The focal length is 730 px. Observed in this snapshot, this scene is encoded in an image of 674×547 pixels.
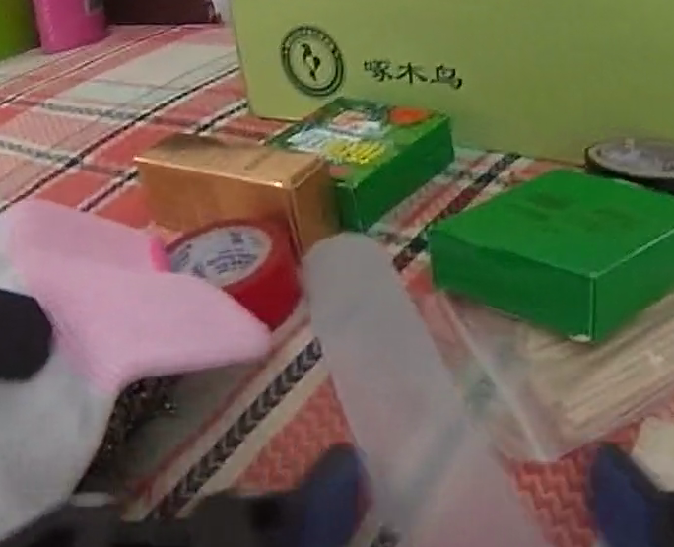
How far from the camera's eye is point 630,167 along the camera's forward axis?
0.237 m

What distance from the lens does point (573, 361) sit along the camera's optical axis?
0.179m

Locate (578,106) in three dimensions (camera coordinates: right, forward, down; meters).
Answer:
(0.090, 0.262, -0.064)

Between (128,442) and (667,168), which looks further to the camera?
(667,168)

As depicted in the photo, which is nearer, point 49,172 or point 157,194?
point 157,194

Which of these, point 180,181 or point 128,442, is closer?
point 128,442

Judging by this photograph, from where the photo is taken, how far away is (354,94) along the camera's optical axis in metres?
0.320

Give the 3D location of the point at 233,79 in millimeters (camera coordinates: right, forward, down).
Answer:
(-63, 415, -112)

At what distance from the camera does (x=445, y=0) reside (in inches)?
10.54

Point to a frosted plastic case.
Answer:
[413,393]

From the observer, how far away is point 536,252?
0.612 ft

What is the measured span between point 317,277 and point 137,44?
0.380 metres

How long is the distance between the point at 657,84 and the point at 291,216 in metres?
0.137

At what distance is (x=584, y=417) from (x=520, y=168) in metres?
0.140

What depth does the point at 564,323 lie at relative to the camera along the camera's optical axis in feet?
0.595

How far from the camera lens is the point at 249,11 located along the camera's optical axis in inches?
12.86

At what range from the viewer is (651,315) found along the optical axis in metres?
0.185

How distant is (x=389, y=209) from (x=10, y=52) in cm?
51.0
